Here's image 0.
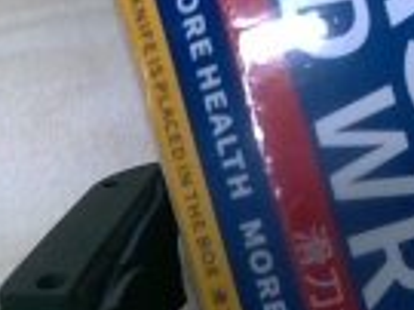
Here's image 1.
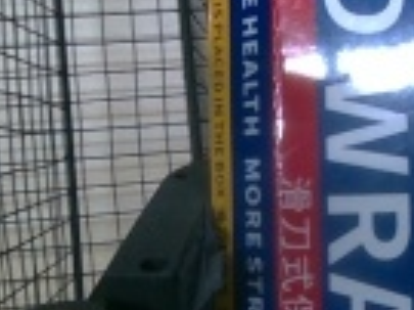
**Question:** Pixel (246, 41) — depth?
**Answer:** 0.079 metres

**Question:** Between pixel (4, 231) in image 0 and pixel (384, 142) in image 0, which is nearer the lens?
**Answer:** Pixel (384, 142) in image 0

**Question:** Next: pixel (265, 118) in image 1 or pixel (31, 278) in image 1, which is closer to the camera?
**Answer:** Pixel (265, 118) in image 1

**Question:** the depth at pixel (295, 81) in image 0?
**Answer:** 0.063 metres

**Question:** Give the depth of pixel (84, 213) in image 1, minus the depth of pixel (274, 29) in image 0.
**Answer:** 0.288 metres

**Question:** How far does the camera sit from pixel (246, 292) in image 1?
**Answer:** 0.078 metres

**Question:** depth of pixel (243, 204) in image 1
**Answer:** 0.079 metres

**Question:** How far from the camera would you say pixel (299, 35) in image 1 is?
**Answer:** 0.077 metres

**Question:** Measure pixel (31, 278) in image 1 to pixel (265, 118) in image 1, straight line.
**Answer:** 0.300 metres

